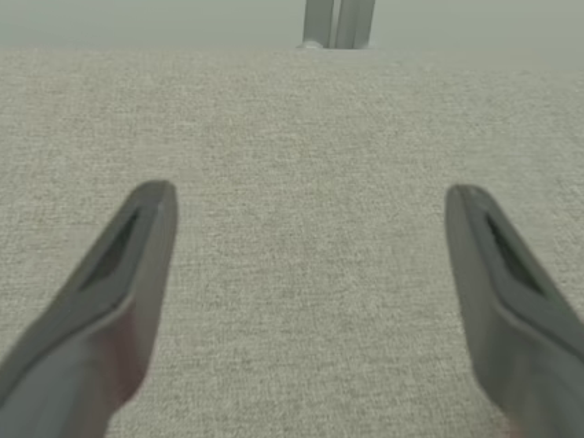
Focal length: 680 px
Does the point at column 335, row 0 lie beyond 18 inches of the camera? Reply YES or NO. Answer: YES.
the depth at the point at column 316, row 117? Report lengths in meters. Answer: The camera is 0.350 meters from the point at column 316, row 117.
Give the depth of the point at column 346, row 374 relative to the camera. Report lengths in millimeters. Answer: Roughly 223 millimeters.
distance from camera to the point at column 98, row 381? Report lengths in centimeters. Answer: Roughly 7.8 centimeters from the viewpoint.
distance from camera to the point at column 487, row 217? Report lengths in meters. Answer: It's roughly 0.097 meters from the lens.
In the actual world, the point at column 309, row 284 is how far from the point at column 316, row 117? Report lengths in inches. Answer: Approximately 4.9 inches.
